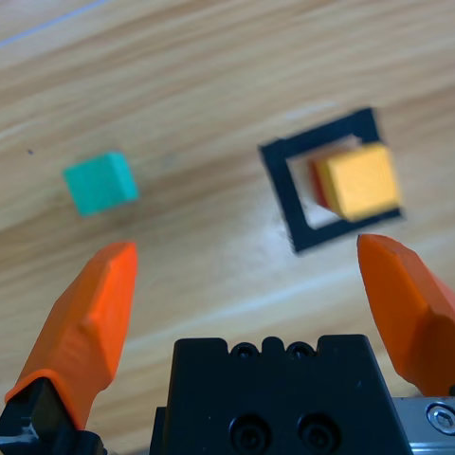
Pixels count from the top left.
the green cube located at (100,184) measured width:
5.1 cm
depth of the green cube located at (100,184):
28.7 cm
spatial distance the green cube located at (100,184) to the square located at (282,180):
15.2 cm
